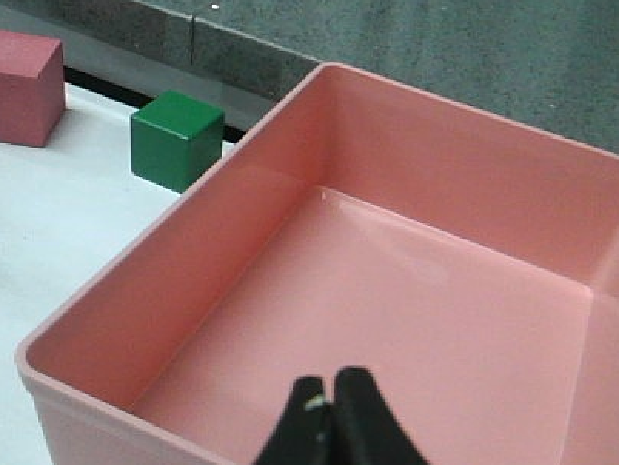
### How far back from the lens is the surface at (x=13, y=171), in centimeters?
Somewhere near 55 centimeters.

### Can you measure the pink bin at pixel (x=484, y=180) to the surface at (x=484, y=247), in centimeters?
Around 5 centimeters.

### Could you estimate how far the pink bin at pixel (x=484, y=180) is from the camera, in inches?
It's roughly 21 inches from the lens.

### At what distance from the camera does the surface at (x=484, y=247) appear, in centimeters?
Roughly 55 centimeters from the viewpoint.

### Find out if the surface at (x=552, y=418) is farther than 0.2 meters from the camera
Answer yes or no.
Yes.

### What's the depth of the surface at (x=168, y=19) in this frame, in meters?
Its depth is about 0.57 meters.

